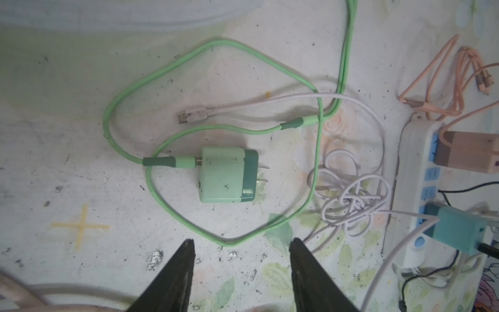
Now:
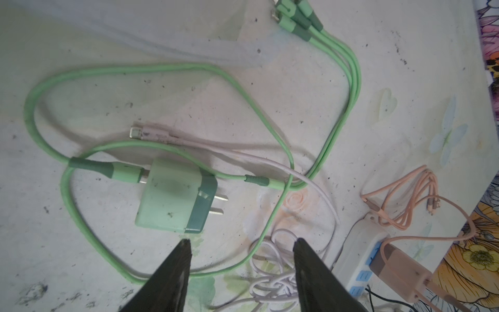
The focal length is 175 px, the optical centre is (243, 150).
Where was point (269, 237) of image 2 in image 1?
[322, 165]
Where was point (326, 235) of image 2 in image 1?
[377, 149]
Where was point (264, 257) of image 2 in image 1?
[324, 186]
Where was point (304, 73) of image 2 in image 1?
out of view
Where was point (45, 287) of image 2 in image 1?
[161, 252]
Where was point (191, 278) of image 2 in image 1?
[268, 221]
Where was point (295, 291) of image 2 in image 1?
[365, 204]
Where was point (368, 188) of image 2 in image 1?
[403, 87]
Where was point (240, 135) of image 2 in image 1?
[263, 76]
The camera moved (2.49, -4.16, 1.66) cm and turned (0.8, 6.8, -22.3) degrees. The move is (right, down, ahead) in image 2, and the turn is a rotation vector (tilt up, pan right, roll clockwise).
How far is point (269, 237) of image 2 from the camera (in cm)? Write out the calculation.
Same point in image 1: (322, 165)
Lens distortion: small, but non-square pixels can throw off triangulation
Estimated depth ≈ 19.4 cm
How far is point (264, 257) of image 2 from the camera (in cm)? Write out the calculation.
Same point in image 1: (324, 186)
Lens distortion: small, but non-square pixels can throw off triangulation
Estimated depth ≈ 19.8 cm
